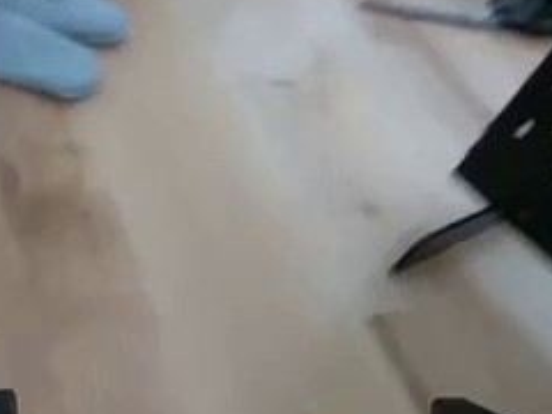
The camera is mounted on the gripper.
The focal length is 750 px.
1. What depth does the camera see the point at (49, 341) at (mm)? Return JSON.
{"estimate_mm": 231}
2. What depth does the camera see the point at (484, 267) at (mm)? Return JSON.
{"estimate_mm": 368}
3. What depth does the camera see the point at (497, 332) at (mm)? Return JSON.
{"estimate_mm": 337}
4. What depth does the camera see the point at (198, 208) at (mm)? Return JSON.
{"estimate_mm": 311}
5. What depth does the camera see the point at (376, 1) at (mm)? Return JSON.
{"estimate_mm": 543}
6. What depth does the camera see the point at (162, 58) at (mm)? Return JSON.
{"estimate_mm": 380}
